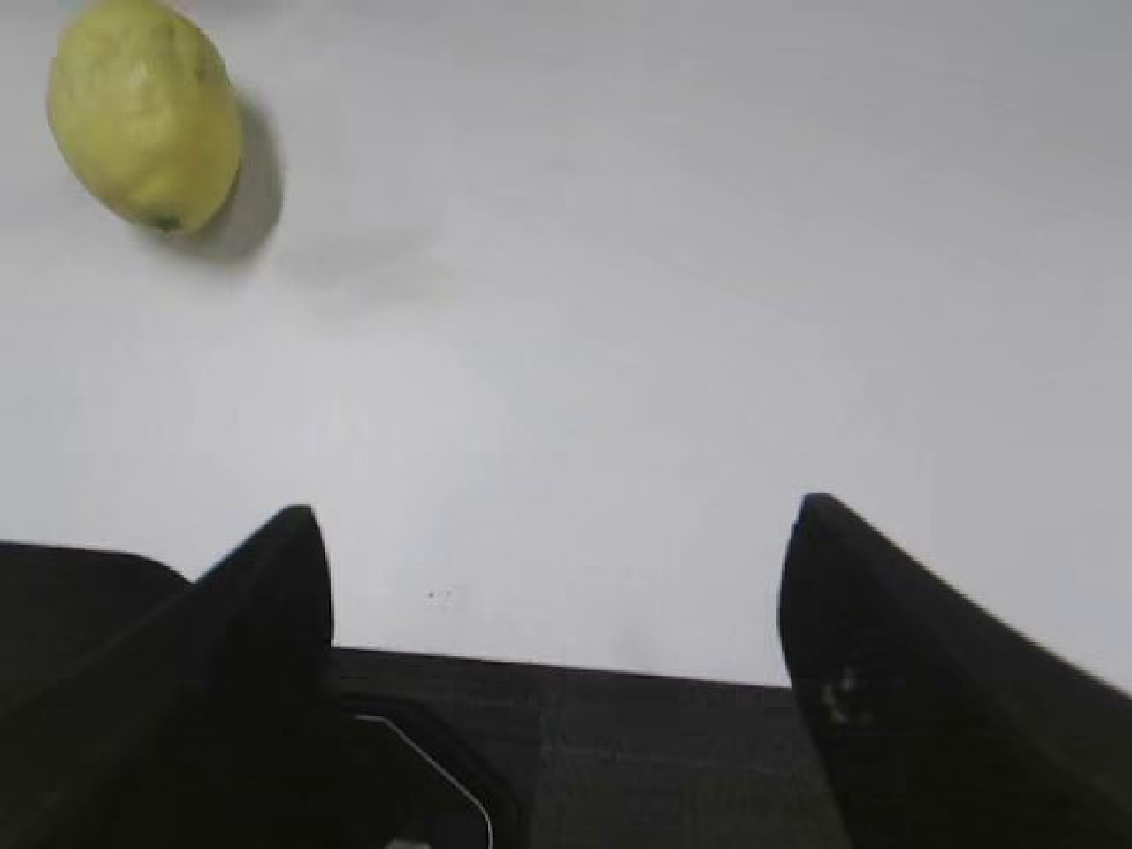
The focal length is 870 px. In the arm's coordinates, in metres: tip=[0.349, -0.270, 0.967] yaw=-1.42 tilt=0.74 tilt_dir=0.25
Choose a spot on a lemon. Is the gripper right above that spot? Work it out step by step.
Lemon: pixel (147, 115)
Where the gripper would land: (604, 632)
Gap right in the image: about -0.156 m
Gap up in the image: about 0.177 m
Image right, in the arm's axes = (cos(yaw), sin(yaw)) = (cos(-1.42), sin(-1.42)) = (0.150, -0.989)
Image up, in the arm's axes = (-sin(yaw), cos(yaw)) = (0.989, 0.150)
Move = gap right * image right + gap up * image up = -0.156 * (0.150, -0.989) + 0.177 * (0.989, 0.150) = (0.152, 0.181) m
Goal = tip + move = (0.349, -0.270) + (0.152, 0.181) = (0.501, -0.089) m
Distance to move = sqrt(0.152^2 + 0.181^2) = 0.236 m
Lined up (within 0.02 m)? 0.236 >= 0.02, so no
